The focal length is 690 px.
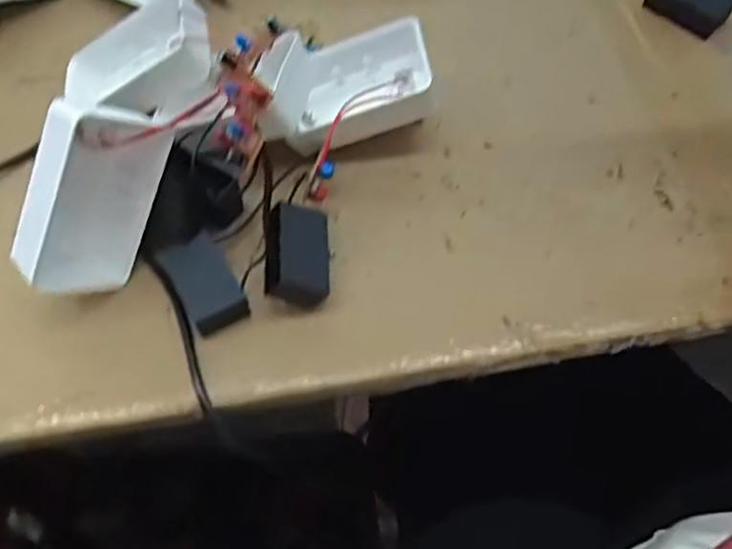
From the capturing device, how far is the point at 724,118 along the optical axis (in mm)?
433

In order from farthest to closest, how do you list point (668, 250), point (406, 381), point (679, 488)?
point (679, 488), point (668, 250), point (406, 381)

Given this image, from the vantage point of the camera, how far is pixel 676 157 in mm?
415

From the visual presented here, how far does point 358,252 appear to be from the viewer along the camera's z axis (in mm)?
378

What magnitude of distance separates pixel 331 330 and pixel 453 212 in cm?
9.5

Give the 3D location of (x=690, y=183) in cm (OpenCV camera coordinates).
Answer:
(18.7, -5.2, 40.3)

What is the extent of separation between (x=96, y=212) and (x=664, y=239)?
0.988 ft

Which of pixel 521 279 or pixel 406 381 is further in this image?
pixel 521 279

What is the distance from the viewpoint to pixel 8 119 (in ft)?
1.373

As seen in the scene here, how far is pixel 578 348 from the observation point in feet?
1.160

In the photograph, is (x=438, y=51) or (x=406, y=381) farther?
(x=438, y=51)

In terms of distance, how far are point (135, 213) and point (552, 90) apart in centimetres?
37.2

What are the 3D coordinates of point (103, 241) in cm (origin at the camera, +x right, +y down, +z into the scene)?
(-13.3, -1.7, 34.9)

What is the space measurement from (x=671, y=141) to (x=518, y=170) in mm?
100

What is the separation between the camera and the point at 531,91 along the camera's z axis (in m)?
0.575

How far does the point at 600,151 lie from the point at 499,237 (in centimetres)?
8.8

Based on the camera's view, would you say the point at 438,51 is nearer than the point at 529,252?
No

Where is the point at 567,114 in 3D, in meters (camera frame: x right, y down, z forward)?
(0.171, -0.136, 0.592)

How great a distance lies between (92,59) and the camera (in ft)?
1.376

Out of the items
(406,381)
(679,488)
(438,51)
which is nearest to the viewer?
(406,381)

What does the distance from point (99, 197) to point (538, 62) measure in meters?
0.362

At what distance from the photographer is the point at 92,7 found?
45.9 cm

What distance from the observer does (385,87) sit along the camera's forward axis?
40.4cm
